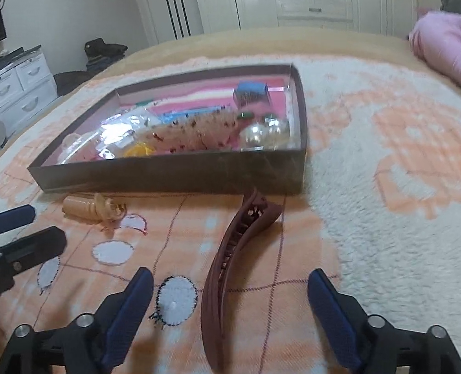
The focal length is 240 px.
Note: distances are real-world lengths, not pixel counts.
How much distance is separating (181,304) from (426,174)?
0.703 ft

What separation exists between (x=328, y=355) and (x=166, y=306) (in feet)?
0.287

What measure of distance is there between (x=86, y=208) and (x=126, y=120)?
0.382 feet

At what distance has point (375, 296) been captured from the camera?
9.7 cm

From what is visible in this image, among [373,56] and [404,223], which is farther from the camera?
[373,56]

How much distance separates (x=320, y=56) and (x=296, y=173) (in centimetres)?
47.5

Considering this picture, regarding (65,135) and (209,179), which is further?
(65,135)

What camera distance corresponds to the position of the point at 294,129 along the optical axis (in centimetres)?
22.3

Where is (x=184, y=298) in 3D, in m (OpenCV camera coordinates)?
(-0.025, 0.060, 0.120)

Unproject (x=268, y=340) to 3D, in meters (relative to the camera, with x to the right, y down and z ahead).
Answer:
(0.018, 0.070, 0.094)

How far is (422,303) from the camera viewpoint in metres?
0.085

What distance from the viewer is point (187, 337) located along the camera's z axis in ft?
0.329

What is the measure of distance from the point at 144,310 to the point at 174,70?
548 millimetres

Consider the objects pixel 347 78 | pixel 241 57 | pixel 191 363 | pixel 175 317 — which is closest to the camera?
pixel 191 363

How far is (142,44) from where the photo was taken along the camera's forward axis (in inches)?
108.43

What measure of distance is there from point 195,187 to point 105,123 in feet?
0.851

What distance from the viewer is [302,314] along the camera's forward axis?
0.101 meters

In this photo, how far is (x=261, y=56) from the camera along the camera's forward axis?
0.502 meters

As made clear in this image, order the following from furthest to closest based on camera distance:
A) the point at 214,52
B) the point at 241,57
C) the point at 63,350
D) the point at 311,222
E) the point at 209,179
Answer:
1. the point at 214,52
2. the point at 241,57
3. the point at 209,179
4. the point at 311,222
5. the point at 63,350

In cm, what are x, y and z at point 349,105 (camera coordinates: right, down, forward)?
(14.3, -10.2, 25.7)

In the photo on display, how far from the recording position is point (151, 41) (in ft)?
9.285

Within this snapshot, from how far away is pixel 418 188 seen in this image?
14.7 centimetres

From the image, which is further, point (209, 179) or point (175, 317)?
point (209, 179)
